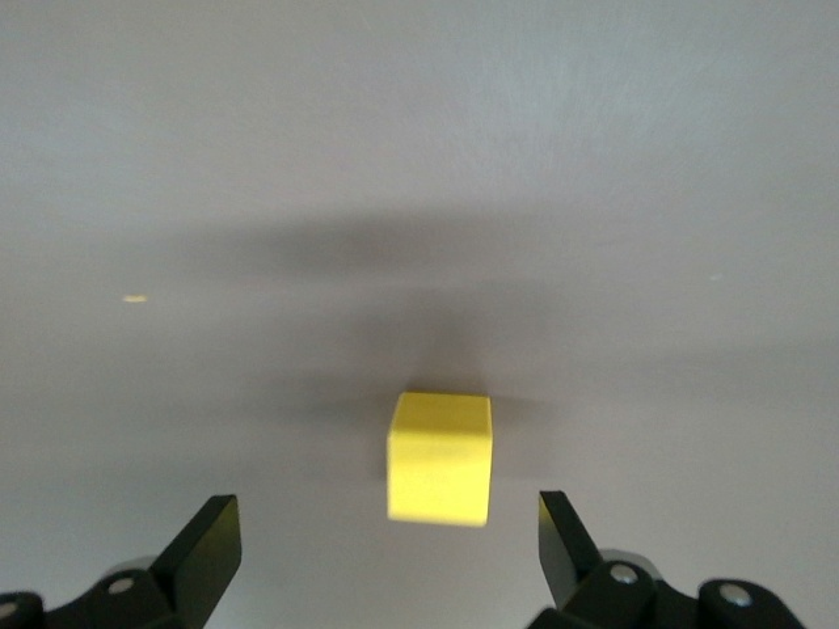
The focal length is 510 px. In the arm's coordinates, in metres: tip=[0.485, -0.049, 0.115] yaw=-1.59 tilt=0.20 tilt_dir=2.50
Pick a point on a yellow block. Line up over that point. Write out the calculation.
Yellow block: at (441, 431)
Where the gripper would land: (425, 365)
Offset right in the picture ~ 0.011 m
Offset up in the picture ~ -0.016 m
Picture right, in the arm's axes = (cos(yaw), sin(yaw)) = (cos(-1.59), sin(-1.59)) = (-0.019, -1.000)
Picture up, in the arm's axes = (-sin(yaw), cos(yaw)) = (1.000, -0.019)
Move = offset right * picture right + offset up * picture up = 0.011 * (-0.019, -1.000) + (-0.016) * (1.000, -0.019) = (-0.016, -0.011) m
Target = tip + move = (0.485, -0.049) + (-0.016, -0.011) = (0.469, -0.060) m
Distance to move = sqrt((-0.016)**2 + (-0.011)**2) = 0.019 m
Lined up before moving (within 0.02 m)? 0.019 < 0.02, so yes
